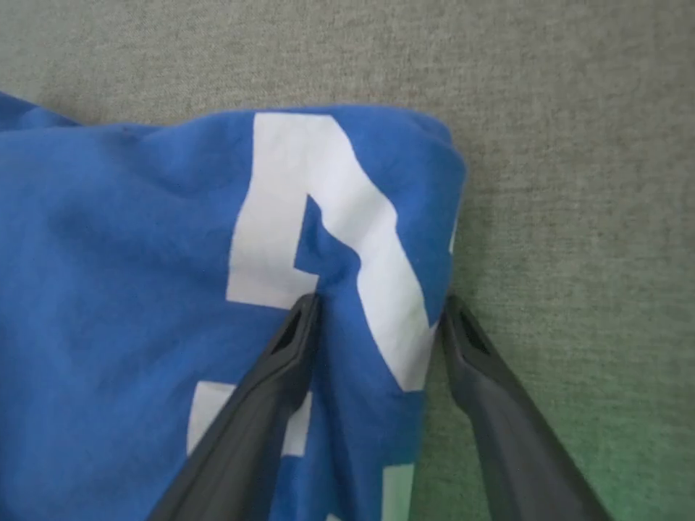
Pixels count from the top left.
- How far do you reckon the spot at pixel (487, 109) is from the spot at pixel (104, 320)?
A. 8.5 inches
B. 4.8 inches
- B
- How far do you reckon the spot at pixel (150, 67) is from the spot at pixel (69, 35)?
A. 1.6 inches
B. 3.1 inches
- B
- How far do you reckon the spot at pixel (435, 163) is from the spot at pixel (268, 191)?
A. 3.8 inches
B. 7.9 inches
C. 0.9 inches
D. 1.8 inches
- D
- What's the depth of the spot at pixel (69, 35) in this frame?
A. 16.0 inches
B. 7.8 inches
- B
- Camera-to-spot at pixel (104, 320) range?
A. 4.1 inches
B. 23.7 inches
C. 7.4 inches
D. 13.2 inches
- A
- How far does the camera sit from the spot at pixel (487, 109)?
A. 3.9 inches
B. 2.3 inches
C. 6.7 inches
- A
